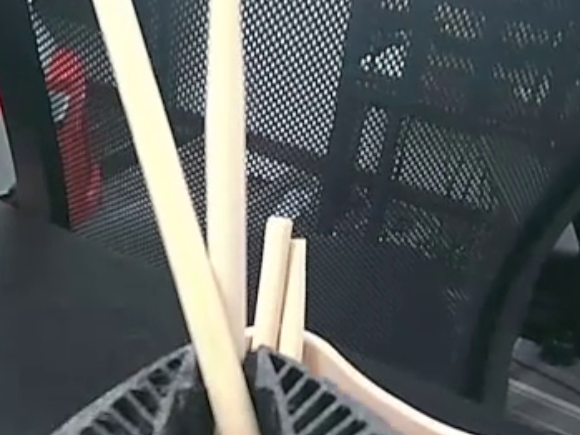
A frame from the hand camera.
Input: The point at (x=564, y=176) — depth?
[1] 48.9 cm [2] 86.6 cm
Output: 1
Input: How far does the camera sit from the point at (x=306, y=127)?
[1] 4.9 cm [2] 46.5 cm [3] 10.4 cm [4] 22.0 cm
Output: 2
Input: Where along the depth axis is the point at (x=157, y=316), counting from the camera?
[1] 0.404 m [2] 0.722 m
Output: 1
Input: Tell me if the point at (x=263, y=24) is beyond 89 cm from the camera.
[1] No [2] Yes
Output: 1
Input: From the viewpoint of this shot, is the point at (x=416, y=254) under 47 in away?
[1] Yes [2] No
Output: 1
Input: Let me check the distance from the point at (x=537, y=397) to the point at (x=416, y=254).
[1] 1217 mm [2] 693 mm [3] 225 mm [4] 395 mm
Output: 1
